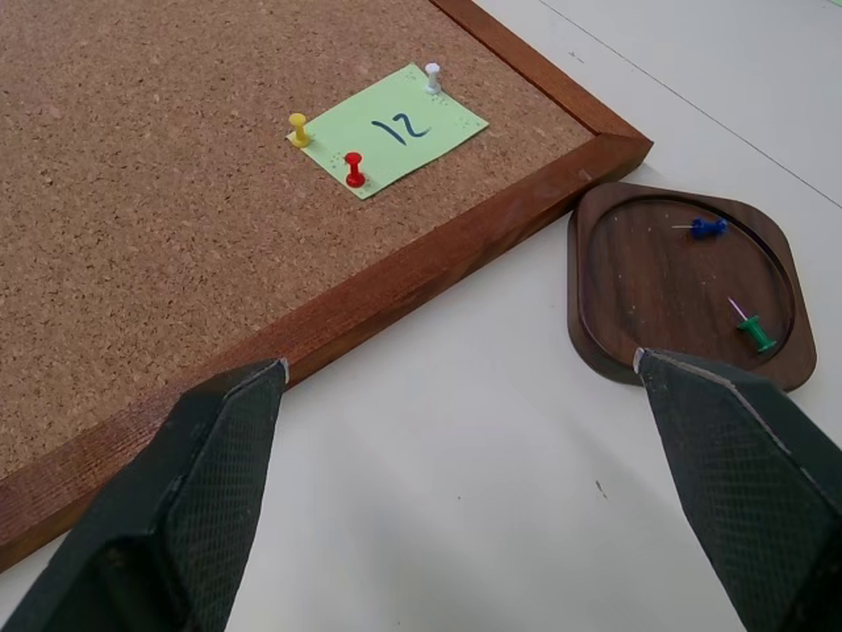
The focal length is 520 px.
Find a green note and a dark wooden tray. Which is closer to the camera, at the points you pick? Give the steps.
Green note: pixel (390, 129), depth: about 22.4 cm
Dark wooden tray: pixel (645, 278), depth: about 19.8 cm
Compare the depths: 19.8 < 22.4
Answer: dark wooden tray
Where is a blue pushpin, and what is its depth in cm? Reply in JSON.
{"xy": [709, 228], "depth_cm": 20.9}
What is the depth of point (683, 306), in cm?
19.4
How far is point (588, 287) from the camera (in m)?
0.20
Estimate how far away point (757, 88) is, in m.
0.28
